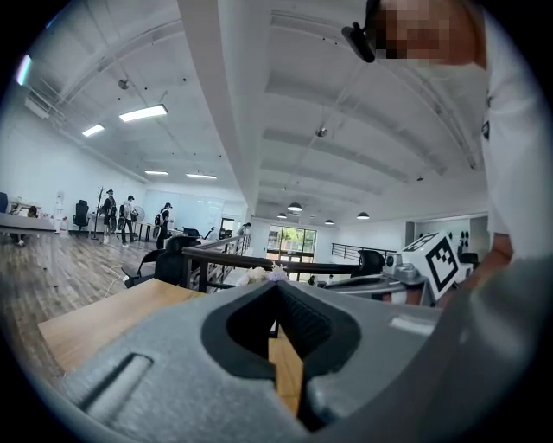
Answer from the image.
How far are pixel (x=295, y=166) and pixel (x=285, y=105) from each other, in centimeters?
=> 237.7
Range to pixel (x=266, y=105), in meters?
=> 2.215
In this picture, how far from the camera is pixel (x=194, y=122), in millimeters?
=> 2574
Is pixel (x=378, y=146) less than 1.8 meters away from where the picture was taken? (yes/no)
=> No
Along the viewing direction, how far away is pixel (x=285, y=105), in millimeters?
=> 2182
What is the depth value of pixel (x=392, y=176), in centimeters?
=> 364.6
